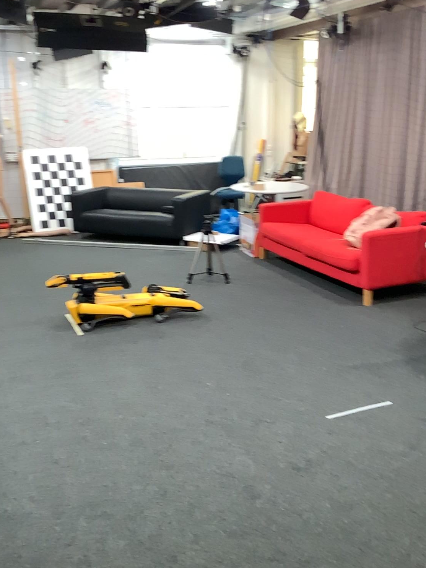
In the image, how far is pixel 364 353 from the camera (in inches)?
169

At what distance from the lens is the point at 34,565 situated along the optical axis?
229cm

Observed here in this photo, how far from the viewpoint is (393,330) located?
15.5 feet

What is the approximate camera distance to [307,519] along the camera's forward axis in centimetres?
254

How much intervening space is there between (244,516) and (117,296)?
2.70 metres

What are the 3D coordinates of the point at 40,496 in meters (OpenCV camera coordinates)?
(-0.76, 0.93, 2.69)

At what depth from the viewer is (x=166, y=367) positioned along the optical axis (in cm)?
406

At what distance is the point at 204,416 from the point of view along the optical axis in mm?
3407

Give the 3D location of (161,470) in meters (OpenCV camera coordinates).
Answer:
(-0.24, 0.87, 2.88)

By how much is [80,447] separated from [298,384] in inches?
55.4

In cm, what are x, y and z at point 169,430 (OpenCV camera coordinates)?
(-23, 78, 325)

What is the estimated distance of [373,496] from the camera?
2.70 m

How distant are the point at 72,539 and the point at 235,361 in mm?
1919

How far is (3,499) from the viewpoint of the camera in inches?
105

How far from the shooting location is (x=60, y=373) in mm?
3963
